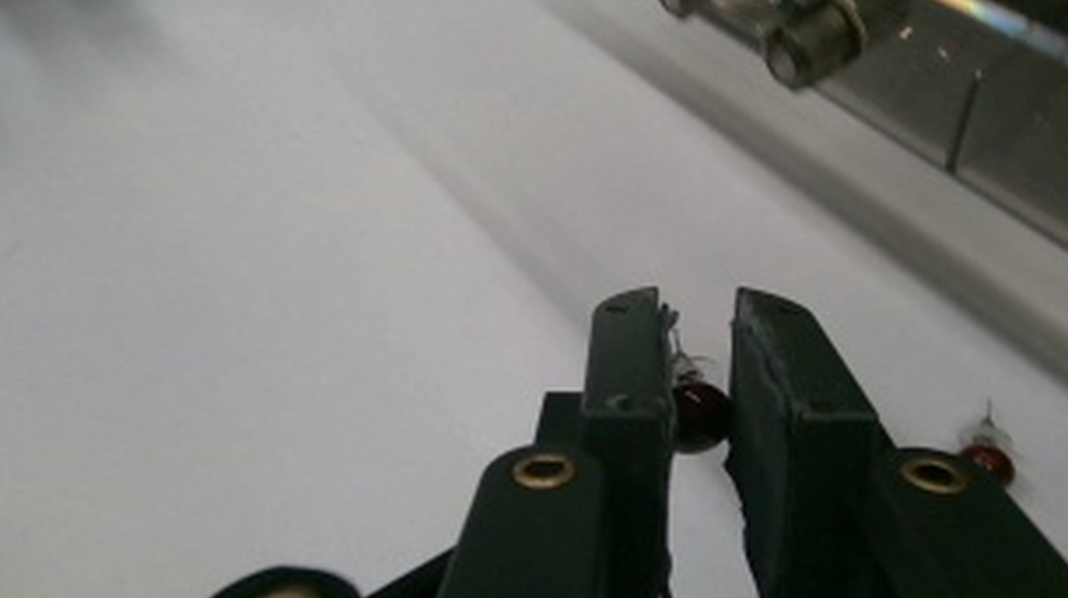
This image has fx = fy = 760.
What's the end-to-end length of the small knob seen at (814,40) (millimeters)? 13
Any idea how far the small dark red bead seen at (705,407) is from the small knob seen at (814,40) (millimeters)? 54
